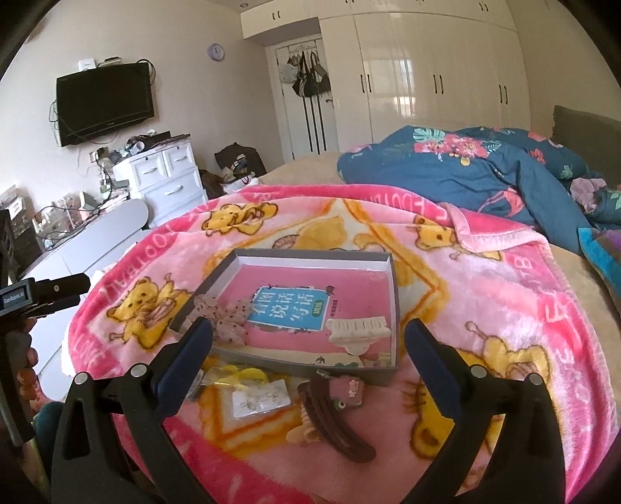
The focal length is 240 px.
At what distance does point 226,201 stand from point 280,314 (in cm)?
53.6

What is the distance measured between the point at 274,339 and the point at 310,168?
3.694 feet

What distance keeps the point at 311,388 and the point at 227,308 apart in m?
0.19

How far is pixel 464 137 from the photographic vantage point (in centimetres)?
51.5

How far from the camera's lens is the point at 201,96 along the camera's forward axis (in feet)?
5.74

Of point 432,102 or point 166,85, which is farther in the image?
point 432,102

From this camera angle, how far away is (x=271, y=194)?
79.6 centimetres

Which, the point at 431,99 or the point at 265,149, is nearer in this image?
the point at 431,99

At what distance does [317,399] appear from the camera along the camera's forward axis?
202mm

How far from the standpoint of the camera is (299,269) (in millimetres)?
447

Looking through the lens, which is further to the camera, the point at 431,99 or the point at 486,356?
the point at 431,99

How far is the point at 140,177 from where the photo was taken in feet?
3.68

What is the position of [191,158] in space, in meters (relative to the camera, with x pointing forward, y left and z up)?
(1.487, 0.851, 0.701)

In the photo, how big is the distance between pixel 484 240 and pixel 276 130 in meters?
3.42

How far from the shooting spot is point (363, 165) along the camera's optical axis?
28.86 inches

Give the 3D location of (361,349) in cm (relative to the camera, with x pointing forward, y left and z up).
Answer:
(27.9, -6.6, -11.9)

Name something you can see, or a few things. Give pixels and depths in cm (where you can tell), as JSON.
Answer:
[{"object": "small earring card", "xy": [260, 399], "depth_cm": 21.9}, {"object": "grey tray", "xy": [392, 310]}, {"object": "sheer dotted bow", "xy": [225, 316], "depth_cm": 32.1}, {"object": "brown hair clip", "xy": [333, 422], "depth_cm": 18.9}]

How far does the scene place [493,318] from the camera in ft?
0.87
